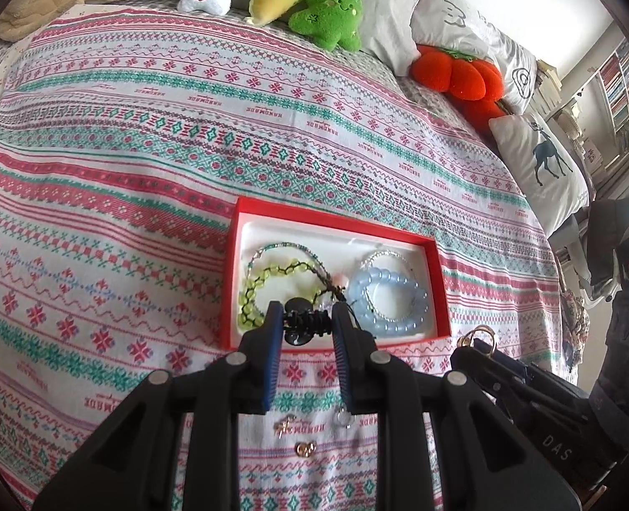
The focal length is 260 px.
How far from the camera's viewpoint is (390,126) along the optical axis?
13.05 inches

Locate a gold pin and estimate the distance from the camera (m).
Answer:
[286,425], 0.160 m

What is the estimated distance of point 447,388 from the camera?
0.064m

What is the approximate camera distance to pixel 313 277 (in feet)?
0.581

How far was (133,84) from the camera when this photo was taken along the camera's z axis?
19.4 cm

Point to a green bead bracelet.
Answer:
(254,283)

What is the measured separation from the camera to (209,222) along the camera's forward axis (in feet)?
0.628

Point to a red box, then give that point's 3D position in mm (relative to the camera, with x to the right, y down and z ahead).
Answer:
(438, 271), at (113, 15, 214)

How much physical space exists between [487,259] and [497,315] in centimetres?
9.7

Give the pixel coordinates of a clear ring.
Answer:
(344, 419)

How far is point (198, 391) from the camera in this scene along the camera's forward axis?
0.061 metres

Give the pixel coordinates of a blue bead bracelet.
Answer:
[396, 300]

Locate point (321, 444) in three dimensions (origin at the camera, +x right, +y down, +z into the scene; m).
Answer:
(0.007, 0.152, 0.164)

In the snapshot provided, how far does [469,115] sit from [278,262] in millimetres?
809

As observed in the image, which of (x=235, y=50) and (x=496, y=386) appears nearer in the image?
(x=496, y=386)

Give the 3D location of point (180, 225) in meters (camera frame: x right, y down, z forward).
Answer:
(-0.103, -0.022, 0.177)

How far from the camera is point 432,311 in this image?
0.208 metres

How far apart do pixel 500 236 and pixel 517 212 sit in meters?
0.069

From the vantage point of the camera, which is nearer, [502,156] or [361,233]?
[361,233]

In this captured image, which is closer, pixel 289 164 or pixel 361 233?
pixel 361 233

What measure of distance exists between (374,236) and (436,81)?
65.6 centimetres

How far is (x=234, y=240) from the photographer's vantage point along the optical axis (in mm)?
143
